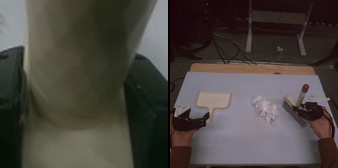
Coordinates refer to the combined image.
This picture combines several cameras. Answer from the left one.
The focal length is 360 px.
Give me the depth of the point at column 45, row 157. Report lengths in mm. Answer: 83 mm
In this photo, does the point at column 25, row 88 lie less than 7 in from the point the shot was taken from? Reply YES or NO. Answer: YES
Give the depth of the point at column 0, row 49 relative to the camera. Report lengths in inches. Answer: 8 in
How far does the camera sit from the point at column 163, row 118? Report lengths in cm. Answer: 8 cm
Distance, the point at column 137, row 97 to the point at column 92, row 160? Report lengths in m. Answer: 0.02 m
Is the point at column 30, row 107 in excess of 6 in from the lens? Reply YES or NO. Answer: NO
